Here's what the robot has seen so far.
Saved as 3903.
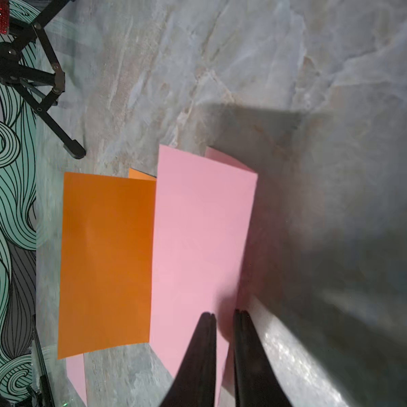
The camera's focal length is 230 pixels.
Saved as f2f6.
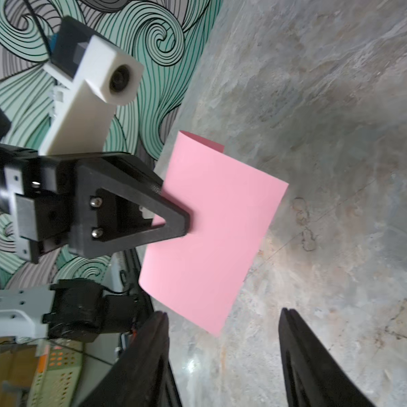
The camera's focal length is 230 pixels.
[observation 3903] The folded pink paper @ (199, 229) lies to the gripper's left.
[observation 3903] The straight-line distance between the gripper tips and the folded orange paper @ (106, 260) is 8.7 cm.
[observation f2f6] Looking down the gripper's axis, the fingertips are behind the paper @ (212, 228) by 6.8 cm.
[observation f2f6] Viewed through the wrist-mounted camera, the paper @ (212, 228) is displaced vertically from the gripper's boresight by 0.3 cm up.
